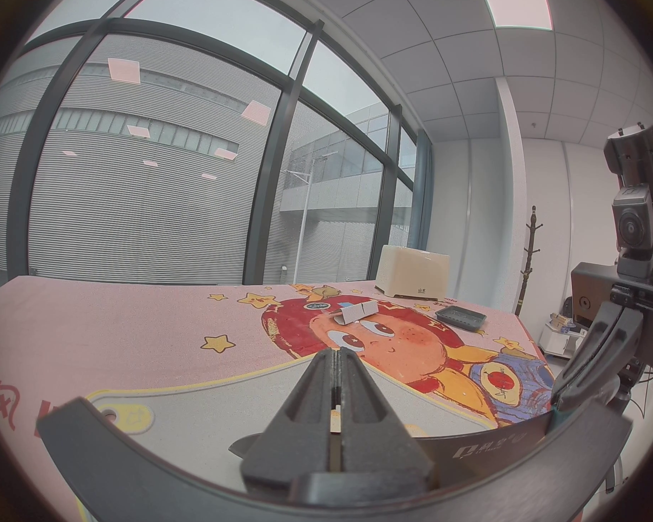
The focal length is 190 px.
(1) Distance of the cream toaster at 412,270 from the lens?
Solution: approx. 543 mm
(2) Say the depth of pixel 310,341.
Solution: approx. 231 mm
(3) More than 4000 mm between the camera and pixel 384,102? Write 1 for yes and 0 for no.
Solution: 0
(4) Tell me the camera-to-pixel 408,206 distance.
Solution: approx. 2688 mm
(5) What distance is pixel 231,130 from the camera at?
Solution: approx. 917 mm
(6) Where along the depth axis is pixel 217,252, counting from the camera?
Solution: approx. 1025 mm
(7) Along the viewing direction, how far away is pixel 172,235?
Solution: approx. 834 mm
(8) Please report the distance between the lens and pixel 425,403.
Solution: approx. 131 mm
